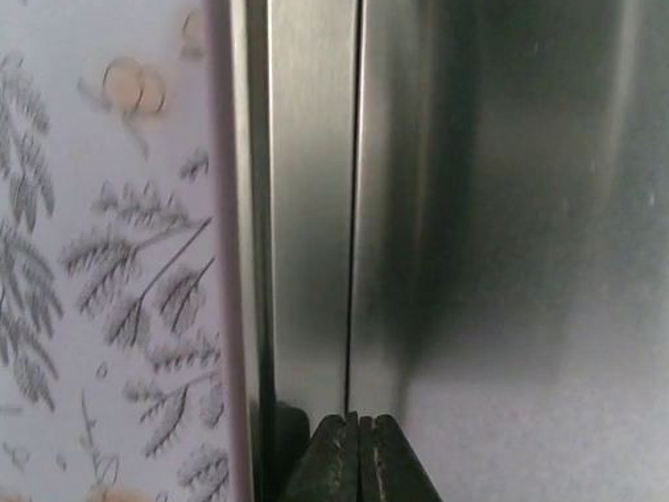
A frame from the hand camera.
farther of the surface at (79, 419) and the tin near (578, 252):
surface at (79, 419)
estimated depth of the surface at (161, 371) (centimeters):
13
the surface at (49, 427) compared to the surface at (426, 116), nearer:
surface at (426, 116)
